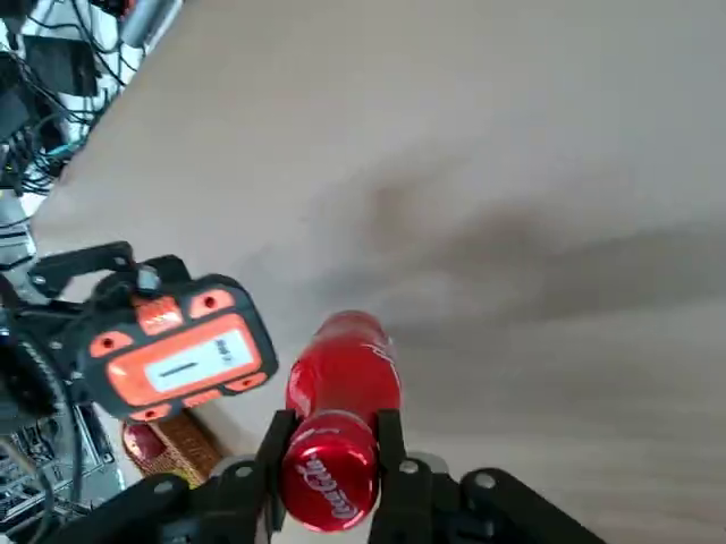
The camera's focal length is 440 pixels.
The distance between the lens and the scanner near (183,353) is 0.233 m.
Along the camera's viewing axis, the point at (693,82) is 0.262 m out.
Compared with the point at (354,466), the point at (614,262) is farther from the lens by 0.195 m.
